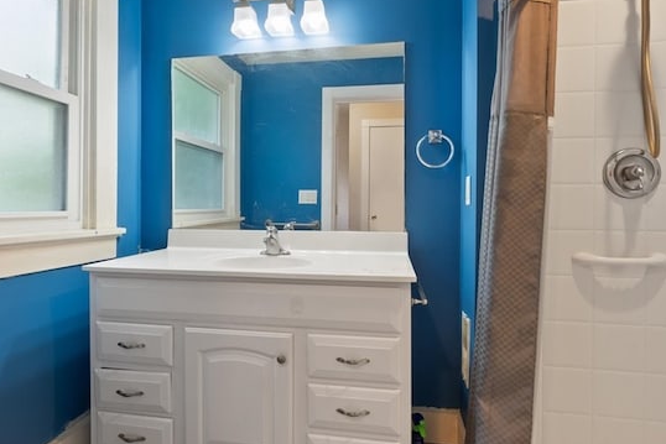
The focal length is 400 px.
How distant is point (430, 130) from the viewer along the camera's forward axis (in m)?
1.78

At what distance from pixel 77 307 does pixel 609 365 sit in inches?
79.3

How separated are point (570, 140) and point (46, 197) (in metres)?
1.95

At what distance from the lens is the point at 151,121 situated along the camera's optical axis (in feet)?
6.64

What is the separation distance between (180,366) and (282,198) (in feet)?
2.81

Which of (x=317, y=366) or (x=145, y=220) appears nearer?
(x=317, y=366)

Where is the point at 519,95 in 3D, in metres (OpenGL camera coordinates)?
(0.56, 0.38, -1.20)

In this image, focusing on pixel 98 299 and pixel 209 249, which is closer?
pixel 98 299

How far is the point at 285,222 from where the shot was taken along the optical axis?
1912 mm

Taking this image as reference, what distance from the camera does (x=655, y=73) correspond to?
50.6 inches

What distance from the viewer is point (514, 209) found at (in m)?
1.22

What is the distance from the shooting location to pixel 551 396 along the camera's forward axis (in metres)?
1.37

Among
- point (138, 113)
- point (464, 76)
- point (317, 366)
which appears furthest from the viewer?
point (138, 113)

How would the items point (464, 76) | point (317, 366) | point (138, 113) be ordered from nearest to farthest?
1. point (317, 366)
2. point (464, 76)
3. point (138, 113)

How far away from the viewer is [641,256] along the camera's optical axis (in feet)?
4.31

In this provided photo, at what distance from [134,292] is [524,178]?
134 centimetres

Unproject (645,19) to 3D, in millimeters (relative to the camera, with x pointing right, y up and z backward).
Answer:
(969, 630, -1228)

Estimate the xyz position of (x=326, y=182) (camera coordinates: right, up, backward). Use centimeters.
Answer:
(-3, 19, -187)

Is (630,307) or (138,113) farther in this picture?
(138,113)

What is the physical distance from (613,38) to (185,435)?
6.41 feet

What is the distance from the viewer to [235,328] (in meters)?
1.36

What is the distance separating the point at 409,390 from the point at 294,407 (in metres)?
0.38

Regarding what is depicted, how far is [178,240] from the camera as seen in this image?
1.97 m
